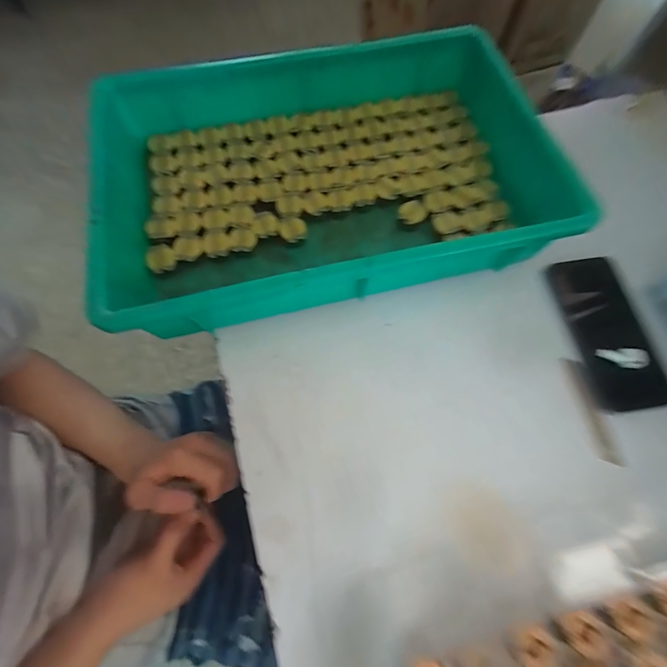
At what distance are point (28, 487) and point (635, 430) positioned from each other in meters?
0.543

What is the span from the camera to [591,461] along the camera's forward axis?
27.1 centimetres

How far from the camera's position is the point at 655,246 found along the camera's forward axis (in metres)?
0.473

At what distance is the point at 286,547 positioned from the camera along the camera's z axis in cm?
25.1

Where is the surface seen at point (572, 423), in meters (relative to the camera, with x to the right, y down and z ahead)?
(0.224, 0.084, 0.287)

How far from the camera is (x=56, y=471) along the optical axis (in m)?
0.300

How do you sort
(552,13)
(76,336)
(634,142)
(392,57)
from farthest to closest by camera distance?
(76,336)
(552,13)
(634,142)
(392,57)

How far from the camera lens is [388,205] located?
0.345 meters

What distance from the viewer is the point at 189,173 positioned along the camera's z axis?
356 mm

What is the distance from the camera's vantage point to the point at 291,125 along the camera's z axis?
0.376 m

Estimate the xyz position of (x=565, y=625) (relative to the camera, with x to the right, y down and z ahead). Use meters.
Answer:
(0.162, 0.205, 0.211)

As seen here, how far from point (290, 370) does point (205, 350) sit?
2.879 feet

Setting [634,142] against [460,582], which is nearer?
[460,582]

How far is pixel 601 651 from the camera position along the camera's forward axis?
20.5cm

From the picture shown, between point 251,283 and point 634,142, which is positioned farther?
point 634,142

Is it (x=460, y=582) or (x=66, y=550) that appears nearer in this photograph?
(x=460, y=582)

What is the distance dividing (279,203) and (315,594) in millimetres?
360

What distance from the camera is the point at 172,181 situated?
350 mm

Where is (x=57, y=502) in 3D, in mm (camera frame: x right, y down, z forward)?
(-256, 158, 289)

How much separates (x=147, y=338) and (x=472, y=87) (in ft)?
3.724

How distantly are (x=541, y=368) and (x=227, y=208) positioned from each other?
36.2 cm

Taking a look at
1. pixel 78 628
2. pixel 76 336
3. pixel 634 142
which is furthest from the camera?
pixel 76 336

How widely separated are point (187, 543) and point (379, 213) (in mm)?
408
